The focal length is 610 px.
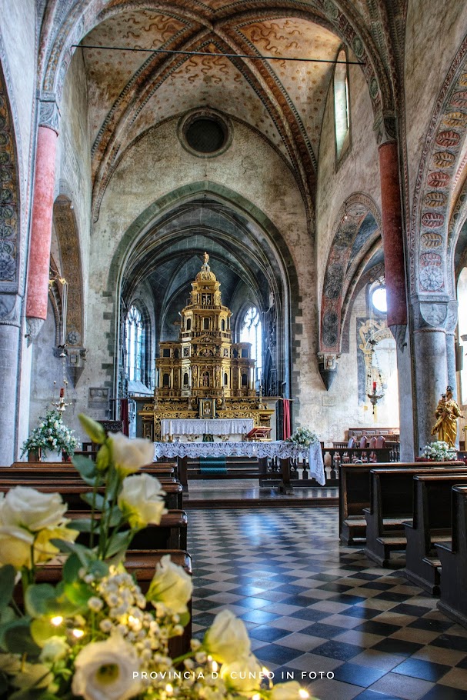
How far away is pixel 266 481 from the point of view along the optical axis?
13344 mm

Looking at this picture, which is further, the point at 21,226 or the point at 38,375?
the point at 38,375

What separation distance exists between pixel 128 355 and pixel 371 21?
2053 cm

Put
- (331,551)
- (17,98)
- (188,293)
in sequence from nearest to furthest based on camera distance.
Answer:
(331,551)
(17,98)
(188,293)

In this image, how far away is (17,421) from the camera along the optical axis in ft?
32.0

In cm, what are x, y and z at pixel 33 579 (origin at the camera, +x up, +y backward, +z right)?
(-38, -101, -33)

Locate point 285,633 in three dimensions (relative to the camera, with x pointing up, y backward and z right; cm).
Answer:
(-177, -384, 32)

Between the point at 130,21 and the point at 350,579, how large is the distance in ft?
48.8

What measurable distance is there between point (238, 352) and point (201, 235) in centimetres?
500

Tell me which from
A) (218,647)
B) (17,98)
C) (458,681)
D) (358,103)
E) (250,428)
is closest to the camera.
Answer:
(218,647)

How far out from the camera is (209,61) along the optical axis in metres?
17.3

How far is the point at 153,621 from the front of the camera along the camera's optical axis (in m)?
0.94

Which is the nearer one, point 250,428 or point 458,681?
point 458,681

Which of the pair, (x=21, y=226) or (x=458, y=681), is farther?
(x=21, y=226)

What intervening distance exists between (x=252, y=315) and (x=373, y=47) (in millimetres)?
19992

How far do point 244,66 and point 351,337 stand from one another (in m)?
9.86

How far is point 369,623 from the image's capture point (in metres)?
4.04

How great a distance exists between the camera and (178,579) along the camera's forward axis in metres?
1.00

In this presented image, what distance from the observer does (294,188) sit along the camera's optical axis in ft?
65.1

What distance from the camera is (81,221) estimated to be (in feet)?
55.1

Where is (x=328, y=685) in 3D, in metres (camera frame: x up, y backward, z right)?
(-1.67, -3.06, 0.48)

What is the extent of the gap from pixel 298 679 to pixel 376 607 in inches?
57.5

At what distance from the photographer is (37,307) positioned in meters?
10.2
